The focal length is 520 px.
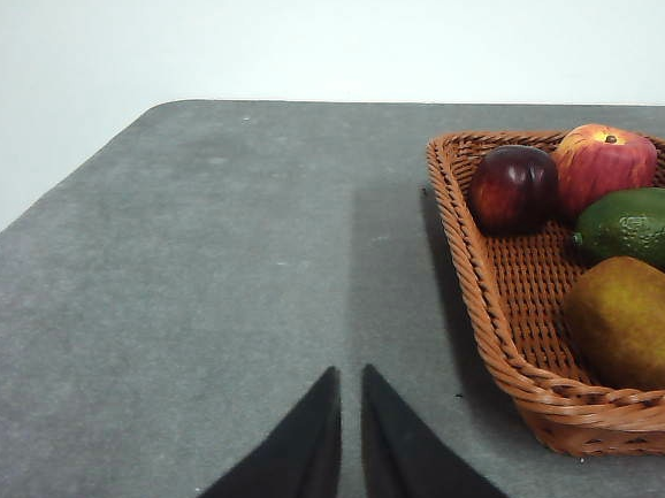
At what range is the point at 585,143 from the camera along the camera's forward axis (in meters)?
0.364

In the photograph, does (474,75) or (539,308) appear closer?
(539,308)

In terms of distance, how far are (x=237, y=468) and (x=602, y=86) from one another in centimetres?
76.0

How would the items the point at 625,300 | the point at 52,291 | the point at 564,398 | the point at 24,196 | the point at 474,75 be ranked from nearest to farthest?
the point at 564,398
the point at 625,300
the point at 52,291
the point at 474,75
the point at 24,196

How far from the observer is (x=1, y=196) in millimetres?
797

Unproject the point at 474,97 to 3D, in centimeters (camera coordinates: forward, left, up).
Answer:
(70.9, -19.3, 20.7)

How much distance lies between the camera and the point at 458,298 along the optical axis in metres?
0.341

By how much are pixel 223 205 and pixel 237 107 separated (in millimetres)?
288

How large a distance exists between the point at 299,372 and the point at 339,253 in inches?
4.90

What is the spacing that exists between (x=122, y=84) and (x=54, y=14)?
0.108 meters

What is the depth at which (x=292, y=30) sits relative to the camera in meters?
0.673

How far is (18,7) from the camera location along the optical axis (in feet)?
2.180

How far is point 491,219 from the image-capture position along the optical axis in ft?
1.213

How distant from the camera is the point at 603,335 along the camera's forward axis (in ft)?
0.826

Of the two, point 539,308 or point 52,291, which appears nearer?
point 539,308

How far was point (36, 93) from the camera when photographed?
2.357ft

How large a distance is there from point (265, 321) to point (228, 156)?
0.278 meters

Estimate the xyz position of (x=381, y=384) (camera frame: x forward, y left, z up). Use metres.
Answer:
(0.110, -0.010, -0.029)

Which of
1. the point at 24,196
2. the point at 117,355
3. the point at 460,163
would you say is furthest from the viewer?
the point at 24,196

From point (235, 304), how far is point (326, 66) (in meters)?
0.453

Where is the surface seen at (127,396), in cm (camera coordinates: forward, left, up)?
(27.6, 10.7, -7.7)

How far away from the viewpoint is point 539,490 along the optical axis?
0.224 metres

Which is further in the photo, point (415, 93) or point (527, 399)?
point (415, 93)
